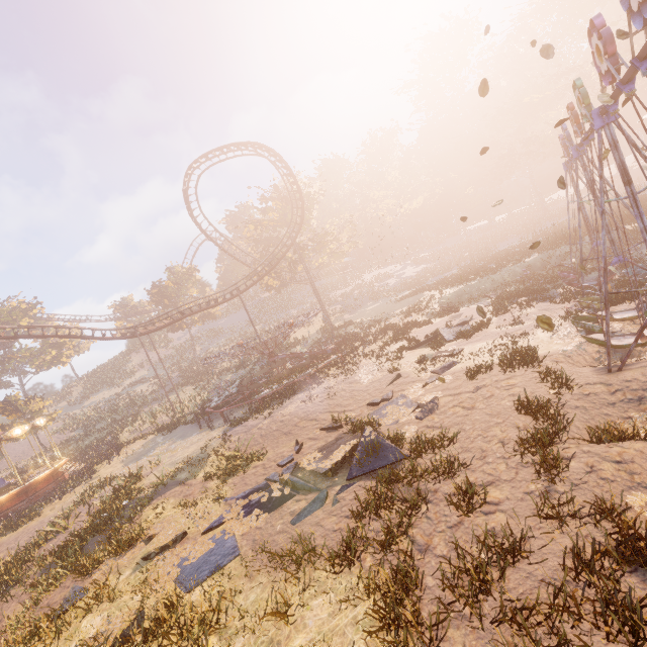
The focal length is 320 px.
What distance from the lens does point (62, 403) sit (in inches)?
2297

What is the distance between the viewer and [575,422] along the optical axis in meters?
7.61

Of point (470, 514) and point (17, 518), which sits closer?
point (470, 514)

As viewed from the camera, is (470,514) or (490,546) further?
(470,514)

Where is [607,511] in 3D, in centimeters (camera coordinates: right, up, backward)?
(457, -302, -521)

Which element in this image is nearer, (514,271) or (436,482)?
(436,482)

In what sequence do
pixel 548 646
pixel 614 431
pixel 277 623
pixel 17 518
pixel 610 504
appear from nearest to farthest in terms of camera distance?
pixel 548 646 → pixel 610 504 → pixel 277 623 → pixel 614 431 → pixel 17 518

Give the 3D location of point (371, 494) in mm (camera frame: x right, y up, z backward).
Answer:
(1118, -3989, -7531)

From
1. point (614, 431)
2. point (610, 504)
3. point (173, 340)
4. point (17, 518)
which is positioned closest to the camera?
point (610, 504)

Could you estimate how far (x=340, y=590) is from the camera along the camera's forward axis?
573cm

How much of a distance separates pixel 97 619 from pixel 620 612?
981cm

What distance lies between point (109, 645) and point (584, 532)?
360 inches

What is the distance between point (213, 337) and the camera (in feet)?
211

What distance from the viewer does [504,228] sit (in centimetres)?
5691

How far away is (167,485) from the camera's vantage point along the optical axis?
1384 centimetres

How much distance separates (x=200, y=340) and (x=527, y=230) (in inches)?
2397

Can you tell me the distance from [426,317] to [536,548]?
21.3 meters

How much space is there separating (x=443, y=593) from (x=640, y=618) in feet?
7.72

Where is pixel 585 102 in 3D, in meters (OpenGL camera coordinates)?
(6.63, 5.59, -8.18)

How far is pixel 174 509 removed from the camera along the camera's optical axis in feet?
37.2

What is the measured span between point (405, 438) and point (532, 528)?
413 cm

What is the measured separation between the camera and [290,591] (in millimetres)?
6168

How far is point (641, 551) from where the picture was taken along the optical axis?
4445mm
